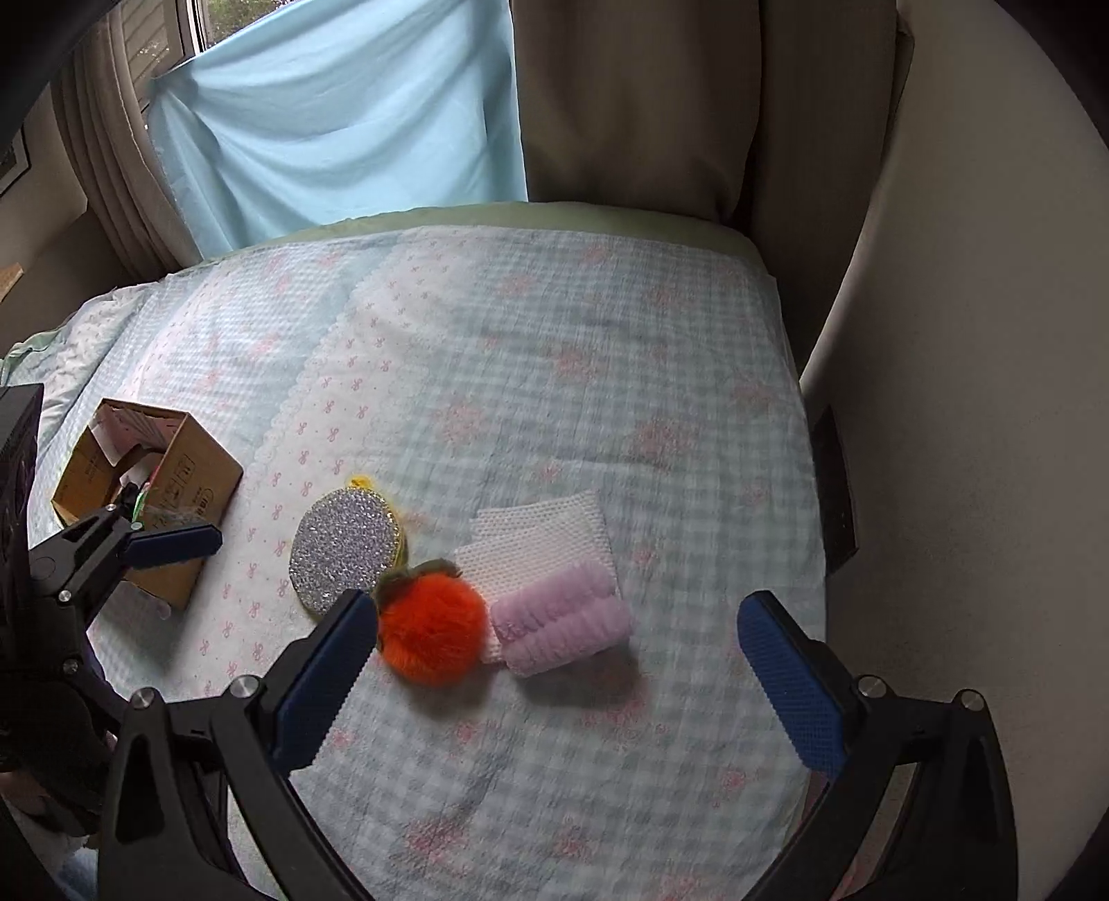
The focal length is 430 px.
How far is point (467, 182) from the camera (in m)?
0.787
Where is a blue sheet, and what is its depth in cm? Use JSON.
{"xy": [294, 154], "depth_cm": 69.7}
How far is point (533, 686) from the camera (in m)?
0.245
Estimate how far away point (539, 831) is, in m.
0.191
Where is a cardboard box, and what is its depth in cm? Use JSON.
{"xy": [194, 479], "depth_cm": 29.3}
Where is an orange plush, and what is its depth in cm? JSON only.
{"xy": [433, 627], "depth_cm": 22.2}
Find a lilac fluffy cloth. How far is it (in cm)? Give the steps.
Location: (572, 614)
Edges: (542, 578), (577, 659)
Size in pixels = √((577 − 542)² + (659 − 578)²) = 88 px
True size ≈ 4.9 cm
Depth = focal length × true size ÷ size in pixels = 430 × 4.9 ÷ 88 = 23.9 cm
